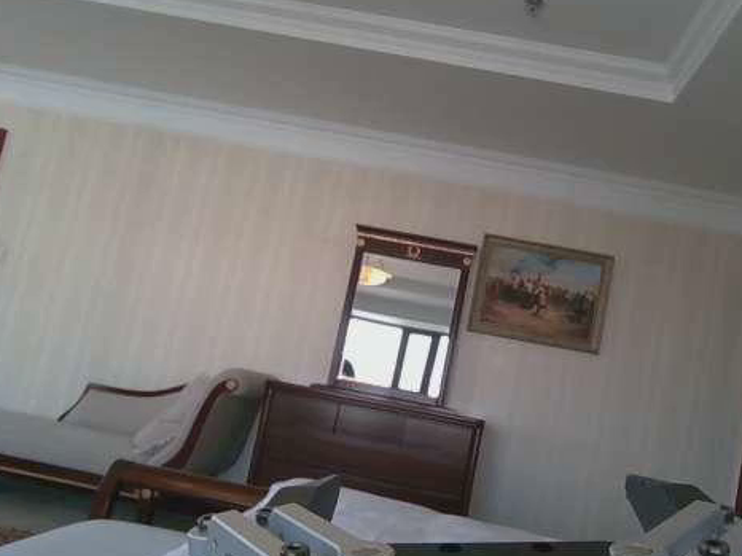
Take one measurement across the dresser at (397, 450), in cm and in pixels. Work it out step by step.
True size ≈ 111.3 cm
Endpoints: (260, 430), (474, 462)
Size in pixels = √((474 - 260)² + (462 - 430)²) = 216 px
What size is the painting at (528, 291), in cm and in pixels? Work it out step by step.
True size ≈ 78.1 cm
Endpoints: (477, 282), (605, 305)
Size in pixels = √((605 - 477)² + (305 - 282)²) = 130 px
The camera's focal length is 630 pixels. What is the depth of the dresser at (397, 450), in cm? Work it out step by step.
Distance = focal length × true size / size in pixels = 630 × 111.3 / 216 = 324.6 cm
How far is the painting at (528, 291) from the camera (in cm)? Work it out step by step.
Distance = focal length × true size / size in pixels = 630 × 78.1 / 130 = 378.5 cm
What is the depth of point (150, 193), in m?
3.846
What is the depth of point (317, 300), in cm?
377.4
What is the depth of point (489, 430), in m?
3.686
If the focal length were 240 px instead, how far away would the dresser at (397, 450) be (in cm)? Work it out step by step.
Distance = focal length × true size / size in pixels = 240 × 111.3 / 216 = 123.7 cm
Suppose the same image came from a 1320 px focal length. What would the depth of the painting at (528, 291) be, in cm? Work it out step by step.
Distance = focal length × true size / size in pixels = 1320 × 78.1 / 130 = 793.0 cm
